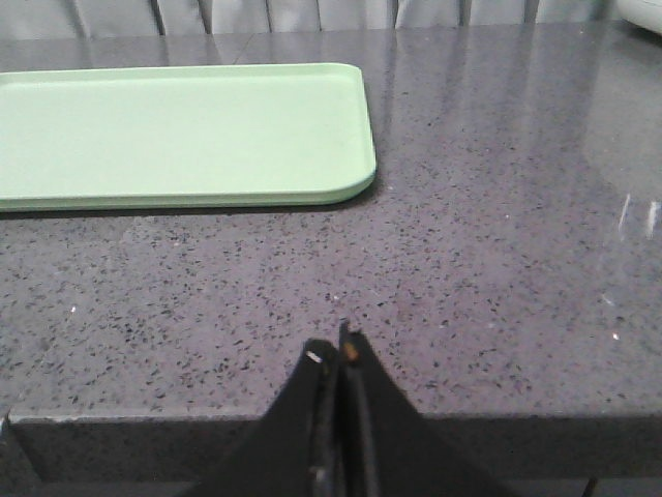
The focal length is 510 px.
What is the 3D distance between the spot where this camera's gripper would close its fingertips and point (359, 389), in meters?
0.03

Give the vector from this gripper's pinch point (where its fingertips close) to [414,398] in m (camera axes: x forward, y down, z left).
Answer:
(0.062, 0.025, -0.027)

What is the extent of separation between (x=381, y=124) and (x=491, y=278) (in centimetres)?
20.0

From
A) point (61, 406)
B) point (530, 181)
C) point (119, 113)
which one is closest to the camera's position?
point (61, 406)

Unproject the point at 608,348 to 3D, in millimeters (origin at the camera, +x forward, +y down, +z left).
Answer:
(196, 43, -107)

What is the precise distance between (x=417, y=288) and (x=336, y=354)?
0.13 m

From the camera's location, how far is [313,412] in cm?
8.2

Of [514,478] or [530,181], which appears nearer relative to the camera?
[514,478]

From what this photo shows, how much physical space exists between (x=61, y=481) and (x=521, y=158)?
0.30 metres

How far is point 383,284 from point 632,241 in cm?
12.8

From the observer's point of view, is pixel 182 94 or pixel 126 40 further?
pixel 126 40

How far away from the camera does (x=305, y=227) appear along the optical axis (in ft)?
0.90

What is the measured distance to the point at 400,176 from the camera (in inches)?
12.70

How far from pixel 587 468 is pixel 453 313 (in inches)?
2.80

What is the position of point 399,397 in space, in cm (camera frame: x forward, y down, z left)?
(8.6, 2.7, -1.2)

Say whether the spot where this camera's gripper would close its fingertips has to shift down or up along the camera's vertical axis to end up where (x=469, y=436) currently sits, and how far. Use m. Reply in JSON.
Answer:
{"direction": "down", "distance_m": 0.037}

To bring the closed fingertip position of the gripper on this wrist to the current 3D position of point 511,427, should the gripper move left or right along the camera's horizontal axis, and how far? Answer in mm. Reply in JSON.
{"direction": "right", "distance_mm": 59}

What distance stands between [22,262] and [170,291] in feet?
0.28

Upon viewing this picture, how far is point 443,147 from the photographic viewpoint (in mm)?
359

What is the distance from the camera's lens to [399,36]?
651mm

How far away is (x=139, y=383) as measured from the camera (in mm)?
189

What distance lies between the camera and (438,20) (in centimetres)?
69.8

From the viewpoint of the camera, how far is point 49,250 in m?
0.27

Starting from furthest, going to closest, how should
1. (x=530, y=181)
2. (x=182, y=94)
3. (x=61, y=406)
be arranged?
(x=182, y=94), (x=530, y=181), (x=61, y=406)

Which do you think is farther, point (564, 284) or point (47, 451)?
point (564, 284)

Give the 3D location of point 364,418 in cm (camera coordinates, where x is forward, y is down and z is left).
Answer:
(8.0, 2.8, -0.6)

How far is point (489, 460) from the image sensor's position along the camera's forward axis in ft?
0.59
